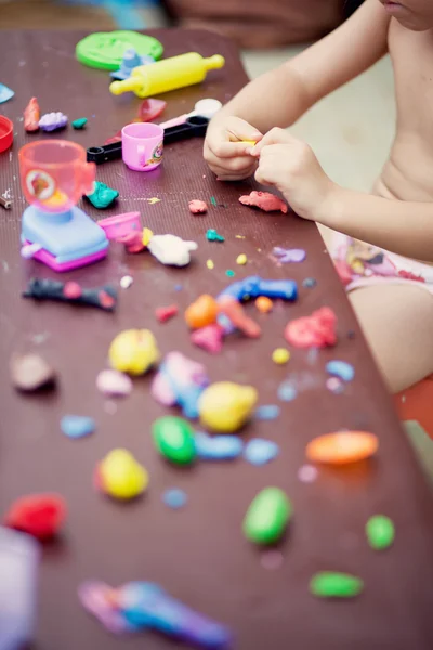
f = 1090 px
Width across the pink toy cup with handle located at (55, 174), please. 6.1 cm
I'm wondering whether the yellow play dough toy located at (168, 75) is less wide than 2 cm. no
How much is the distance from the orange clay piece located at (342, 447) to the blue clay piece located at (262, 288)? 16.6 cm
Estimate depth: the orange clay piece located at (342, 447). 69.4 cm
